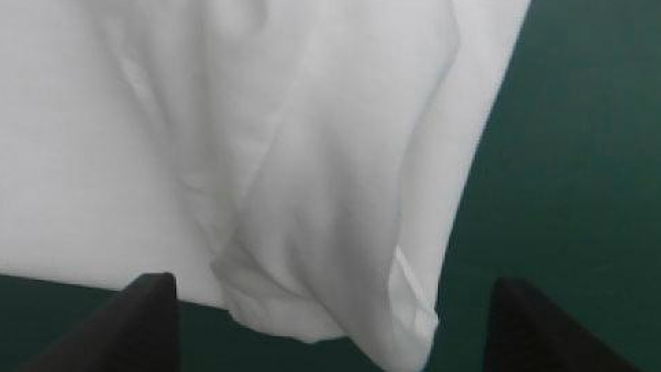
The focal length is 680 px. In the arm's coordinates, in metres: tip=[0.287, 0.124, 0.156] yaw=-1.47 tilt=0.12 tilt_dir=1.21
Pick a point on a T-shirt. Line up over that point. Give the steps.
T-shirt: pixel (300, 123)
Spot straight below the gripper: (347, 243)
Error right in the image: about -0.010 m
Error up in the image: about 0.027 m
Image right, in the arm's axes = (cos(yaw), sin(yaw)) = (cos(-1.47), sin(-1.47)) = (0.101, -0.995)
Image up, in the arm's axes = (-sin(yaw), cos(yaw)) = (0.995, 0.101)
Move = error right * image right + error up * image up = -0.010 * (0.101, -0.995) + 0.027 * (0.995, 0.101) = (0.026, 0.013) m
Target = tip + move = (0.287, 0.124) + (0.026, 0.013) = (0.313, 0.137) m
Length of the move = sqrt(0.026^2 + 0.013^2) = 0.029 m
Lined up before moving (within 0.02 m)? 0.029 >= 0.02, so no
